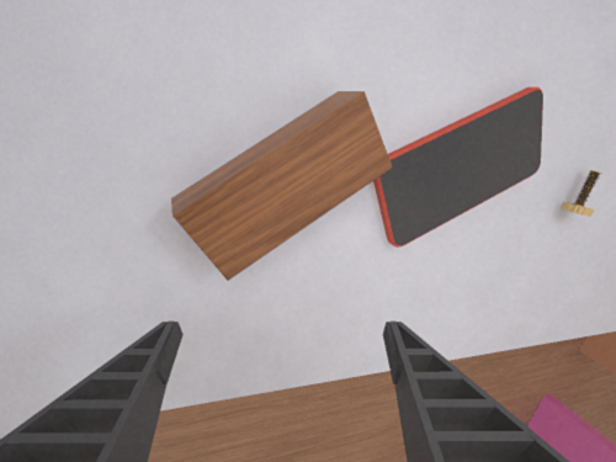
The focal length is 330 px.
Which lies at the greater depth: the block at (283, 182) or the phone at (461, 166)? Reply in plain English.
The phone, I'd say.
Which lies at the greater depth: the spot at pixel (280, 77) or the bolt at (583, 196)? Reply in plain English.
The bolt at (583, 196), I'd say.
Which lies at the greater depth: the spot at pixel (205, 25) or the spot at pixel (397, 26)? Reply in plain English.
The spot at pixel (397, 26), I'd say.
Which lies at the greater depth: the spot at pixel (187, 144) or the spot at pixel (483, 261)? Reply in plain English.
The spot at pixel (483, 261), I'd say.
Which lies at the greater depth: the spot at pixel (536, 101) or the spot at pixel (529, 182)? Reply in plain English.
The spot at pixel (529, 182), I'd say.
